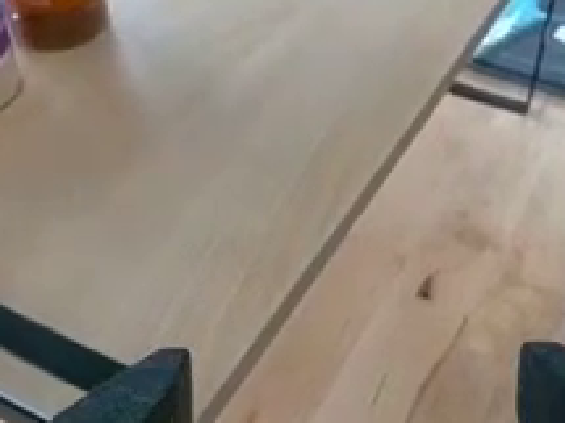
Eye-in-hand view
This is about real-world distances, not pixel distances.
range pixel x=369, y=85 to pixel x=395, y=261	0.15 m.
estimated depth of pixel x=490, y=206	0.51 m.
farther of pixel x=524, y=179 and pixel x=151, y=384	Pixel x=524, y=179.
